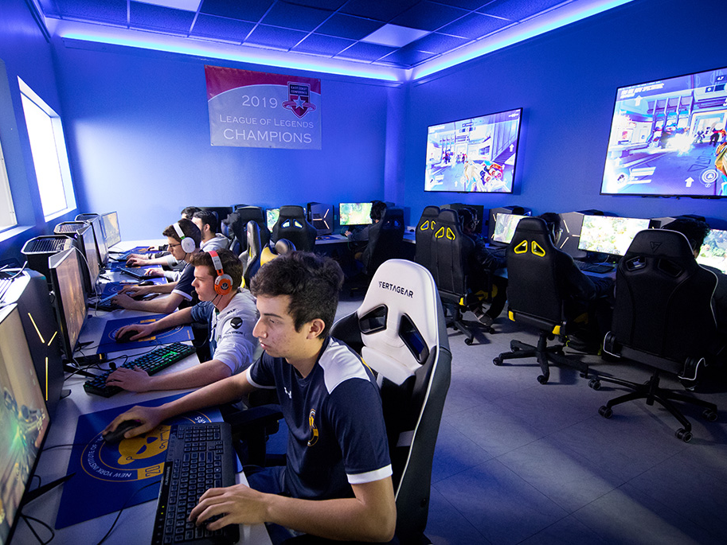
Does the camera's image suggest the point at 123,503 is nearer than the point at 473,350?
Yes

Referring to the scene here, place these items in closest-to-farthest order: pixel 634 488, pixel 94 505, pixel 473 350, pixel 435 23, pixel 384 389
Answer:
pixel 94 505, pixel 384 389, pixel 634 488, pixel 473 350, pixel 435 23

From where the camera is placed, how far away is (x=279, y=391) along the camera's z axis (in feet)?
3.96

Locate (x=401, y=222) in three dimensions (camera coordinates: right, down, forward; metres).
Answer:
(0.47, -0.64, 4.92)

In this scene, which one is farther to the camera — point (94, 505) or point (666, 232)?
point (666, 232)

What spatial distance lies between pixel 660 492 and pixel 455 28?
461cm

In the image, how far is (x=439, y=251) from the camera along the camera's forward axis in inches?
147

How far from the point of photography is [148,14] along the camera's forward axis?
393 cm

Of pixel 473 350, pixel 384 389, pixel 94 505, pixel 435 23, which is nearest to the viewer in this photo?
pixel 94 505

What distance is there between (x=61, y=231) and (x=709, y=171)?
187 inches

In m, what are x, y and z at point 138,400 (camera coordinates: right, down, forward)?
(-0.78, 0.44, 1.28)

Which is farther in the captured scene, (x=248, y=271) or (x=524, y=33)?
(x=524, y=33)

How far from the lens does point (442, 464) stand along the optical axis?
2.07 meters

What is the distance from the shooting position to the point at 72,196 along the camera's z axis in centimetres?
438

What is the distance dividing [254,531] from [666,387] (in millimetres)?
3211

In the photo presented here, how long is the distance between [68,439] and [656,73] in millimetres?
4719

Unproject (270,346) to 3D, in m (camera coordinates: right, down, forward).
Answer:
(-0.25, 0.20, 1.02)

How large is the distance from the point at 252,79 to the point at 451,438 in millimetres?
5120

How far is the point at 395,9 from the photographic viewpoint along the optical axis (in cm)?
387

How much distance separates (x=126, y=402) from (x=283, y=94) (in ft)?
17.0

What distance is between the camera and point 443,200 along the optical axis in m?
5.89

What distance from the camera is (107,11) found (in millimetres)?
3823

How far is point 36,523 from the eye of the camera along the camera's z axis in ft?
2.67
